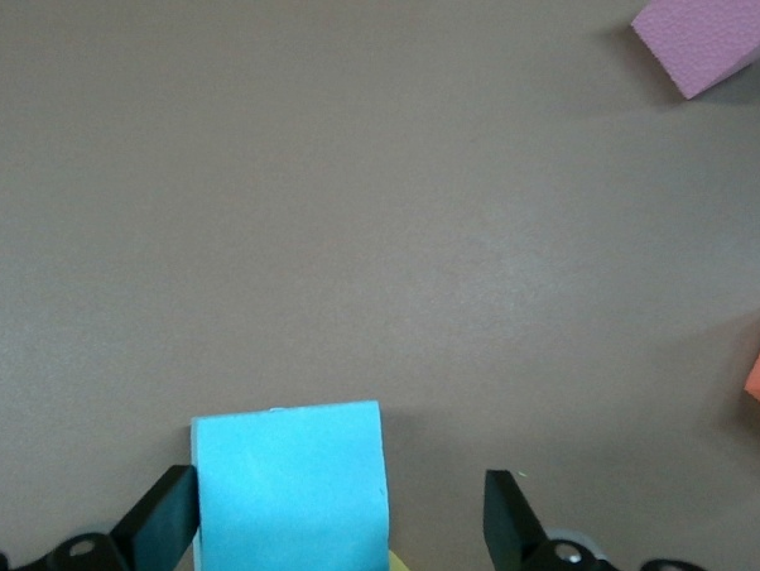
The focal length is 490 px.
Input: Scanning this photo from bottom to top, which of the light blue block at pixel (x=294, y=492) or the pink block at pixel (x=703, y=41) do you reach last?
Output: the pink block
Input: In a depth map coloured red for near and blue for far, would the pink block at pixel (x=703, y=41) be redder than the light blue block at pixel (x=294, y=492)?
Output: no
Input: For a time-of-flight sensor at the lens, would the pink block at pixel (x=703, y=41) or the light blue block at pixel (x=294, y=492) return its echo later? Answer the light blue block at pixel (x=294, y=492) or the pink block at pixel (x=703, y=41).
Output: the pink block
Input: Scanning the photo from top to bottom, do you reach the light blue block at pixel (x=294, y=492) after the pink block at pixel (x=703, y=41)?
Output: yes
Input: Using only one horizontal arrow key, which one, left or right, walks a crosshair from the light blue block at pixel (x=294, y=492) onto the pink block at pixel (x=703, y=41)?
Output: right
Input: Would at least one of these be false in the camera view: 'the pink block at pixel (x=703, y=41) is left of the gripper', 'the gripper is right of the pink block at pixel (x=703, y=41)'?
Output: yes
